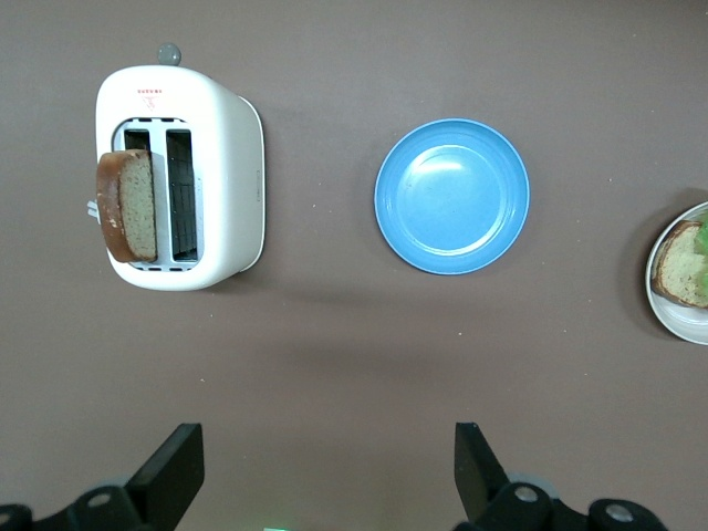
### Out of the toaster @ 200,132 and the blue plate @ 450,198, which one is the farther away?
the blue plate

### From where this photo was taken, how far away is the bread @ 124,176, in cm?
37.3 centimetres

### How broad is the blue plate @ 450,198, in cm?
19.6 centimetres

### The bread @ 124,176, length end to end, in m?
0.097 metres

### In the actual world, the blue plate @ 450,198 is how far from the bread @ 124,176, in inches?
14.9 inches

